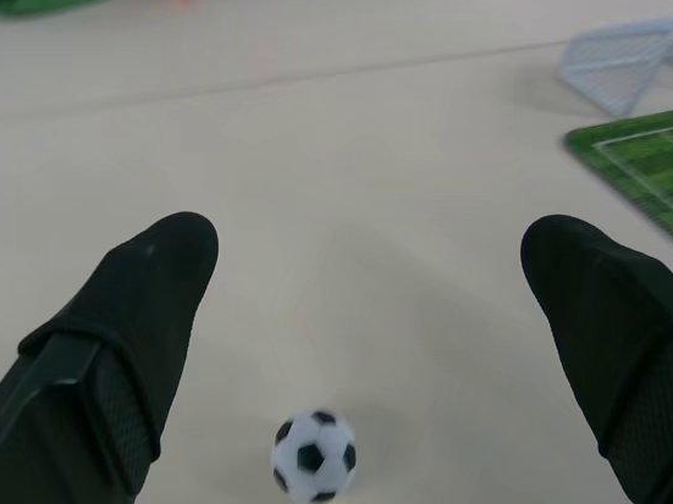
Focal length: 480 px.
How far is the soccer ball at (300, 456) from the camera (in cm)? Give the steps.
True size ~ 2.0 cm
Edge pixels: (271, 456), (354, 456)
Size in the image = 354 - 271 = 83 px
Depth = focal length * true size / size in the image = 480 * 2.0 / 83 = 11.6 cm
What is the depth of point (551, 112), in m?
0.269
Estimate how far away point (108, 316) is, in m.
0.064
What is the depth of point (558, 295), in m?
0.092
